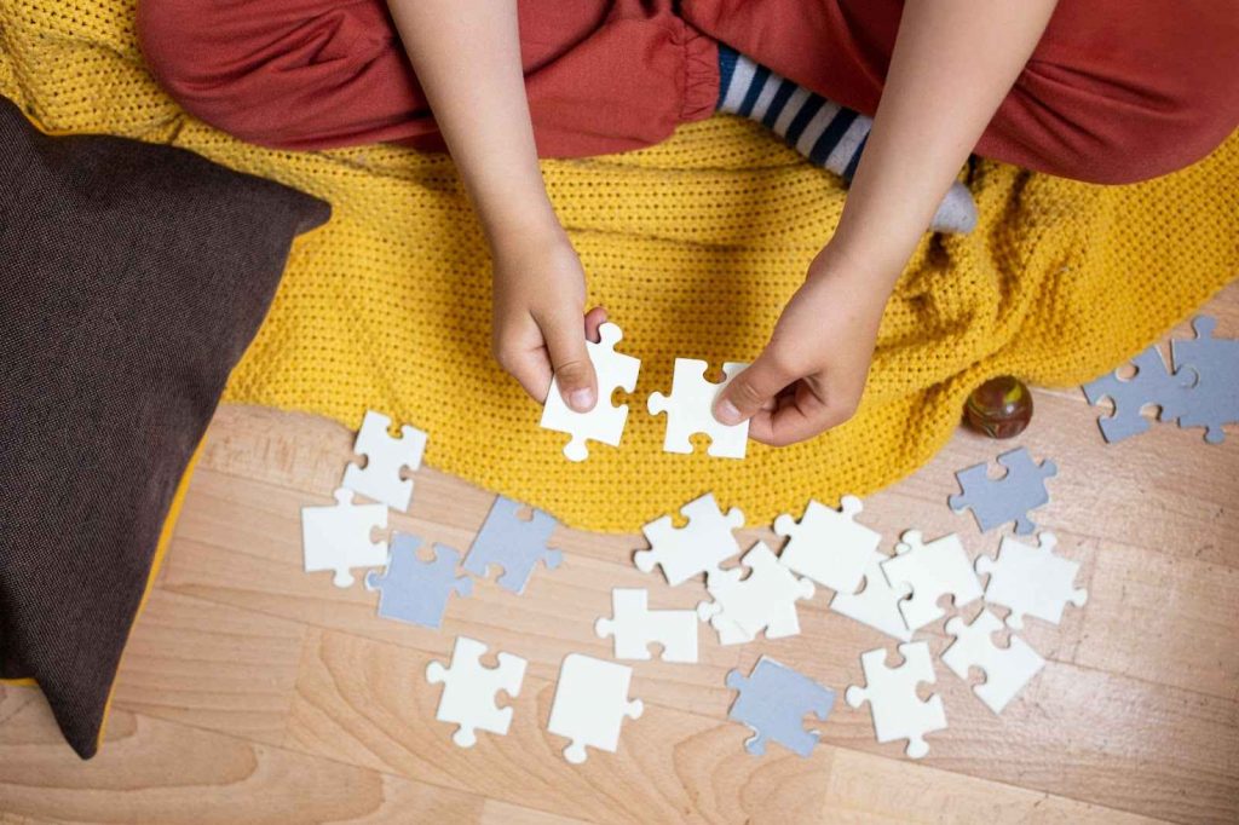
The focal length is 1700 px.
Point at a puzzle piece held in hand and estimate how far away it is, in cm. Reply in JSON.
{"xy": [604, 409], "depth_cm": 74.3}
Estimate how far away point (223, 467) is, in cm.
86.8
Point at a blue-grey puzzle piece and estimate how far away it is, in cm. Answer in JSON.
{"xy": [1140, 396], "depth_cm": 85.0}
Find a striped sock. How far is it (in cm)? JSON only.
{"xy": [817, 127], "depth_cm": 81.9}
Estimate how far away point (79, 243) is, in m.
0.78
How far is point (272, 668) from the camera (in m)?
0.85
